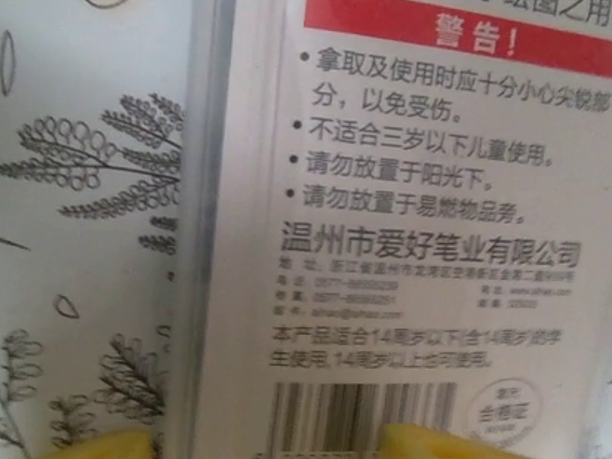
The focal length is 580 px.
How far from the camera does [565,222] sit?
11.0 cm

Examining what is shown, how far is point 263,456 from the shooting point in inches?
3.72

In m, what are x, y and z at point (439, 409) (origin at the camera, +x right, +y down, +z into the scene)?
(0.023, 0.032, 0.104)

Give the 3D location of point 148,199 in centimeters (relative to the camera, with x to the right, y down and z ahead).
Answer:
(-2.4, -0.5, 8.7)

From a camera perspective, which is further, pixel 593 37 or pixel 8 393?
pixel 593 37

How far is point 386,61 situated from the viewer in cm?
9.4

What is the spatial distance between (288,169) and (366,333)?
30 mm

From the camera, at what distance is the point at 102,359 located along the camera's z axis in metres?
0.09

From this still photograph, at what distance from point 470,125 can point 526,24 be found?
0.02 meters

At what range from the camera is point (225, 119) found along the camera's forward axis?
88 mm

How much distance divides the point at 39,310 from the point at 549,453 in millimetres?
102

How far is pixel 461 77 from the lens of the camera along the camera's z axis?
0.10 meters

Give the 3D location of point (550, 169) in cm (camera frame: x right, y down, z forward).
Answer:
(4.4, -1.1, 10.7)

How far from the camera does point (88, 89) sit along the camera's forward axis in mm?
81

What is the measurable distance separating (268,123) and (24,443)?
0.202 feet

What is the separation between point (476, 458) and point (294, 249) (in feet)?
0.13

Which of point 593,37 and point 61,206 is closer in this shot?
point 61,206

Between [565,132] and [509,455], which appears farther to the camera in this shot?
[565,132]

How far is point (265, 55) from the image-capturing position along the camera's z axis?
8.8cm

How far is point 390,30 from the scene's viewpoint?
0.09m

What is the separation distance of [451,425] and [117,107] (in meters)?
0.08
